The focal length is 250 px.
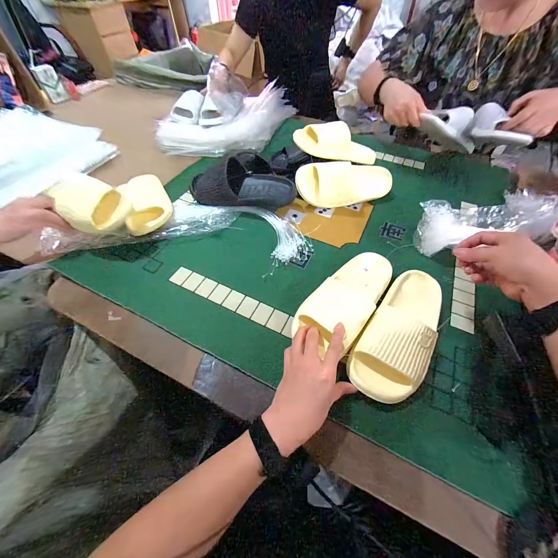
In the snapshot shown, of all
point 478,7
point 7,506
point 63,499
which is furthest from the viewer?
point 478,7

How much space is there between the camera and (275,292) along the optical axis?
48.0 cm

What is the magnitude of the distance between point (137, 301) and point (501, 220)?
2.362ft

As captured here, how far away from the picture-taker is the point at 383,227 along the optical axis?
0.60m

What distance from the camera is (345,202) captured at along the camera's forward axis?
61.3 centimetres

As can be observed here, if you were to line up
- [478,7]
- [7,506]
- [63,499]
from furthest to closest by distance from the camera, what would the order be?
[478,7] > [63,499] > [7,506]

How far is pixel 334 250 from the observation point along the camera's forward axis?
0.56 meters

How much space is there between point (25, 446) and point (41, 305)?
0.22 m

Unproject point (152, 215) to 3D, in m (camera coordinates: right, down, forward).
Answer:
(-0.280, -0.141, 0.551)

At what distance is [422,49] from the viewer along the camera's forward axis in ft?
2.39

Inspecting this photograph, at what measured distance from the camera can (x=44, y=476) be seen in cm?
35.0

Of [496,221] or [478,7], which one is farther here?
[478,7]

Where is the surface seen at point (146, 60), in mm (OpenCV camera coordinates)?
(-597, -982, 1121)

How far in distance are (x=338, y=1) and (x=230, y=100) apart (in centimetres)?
62.0

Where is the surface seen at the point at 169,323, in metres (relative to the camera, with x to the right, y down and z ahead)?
(-0.193, 0.079, 0.438)

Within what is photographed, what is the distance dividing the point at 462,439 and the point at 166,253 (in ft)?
1.92

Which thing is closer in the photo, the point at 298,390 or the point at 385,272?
the point at 298,390

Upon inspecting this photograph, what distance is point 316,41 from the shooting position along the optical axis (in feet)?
3.39

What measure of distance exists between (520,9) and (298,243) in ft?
2.69

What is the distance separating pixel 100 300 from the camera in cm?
45.6

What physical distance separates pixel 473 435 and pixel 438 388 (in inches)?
2.62

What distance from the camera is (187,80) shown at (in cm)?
111.2

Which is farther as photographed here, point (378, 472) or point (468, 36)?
point (468, 36)
